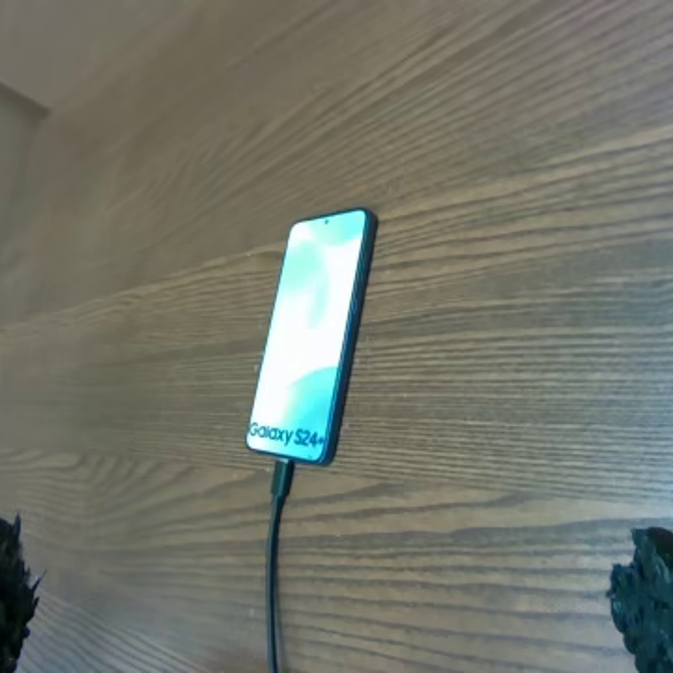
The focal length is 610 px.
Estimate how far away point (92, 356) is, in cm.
60.9
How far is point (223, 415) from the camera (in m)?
0.43
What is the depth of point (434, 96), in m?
0.37
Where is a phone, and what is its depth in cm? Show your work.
Position in the image: (292, 432)
Edges: (287, 457), (337, 213)
Size in the image = sqrt((337 - 287)^2 + (457 - 213)^2) = 249 px
Physical size ≈ 15.6 cm
Depth = focal length * physical size / size in the image = 610 * 15.6 / 249 = 38.2 cm
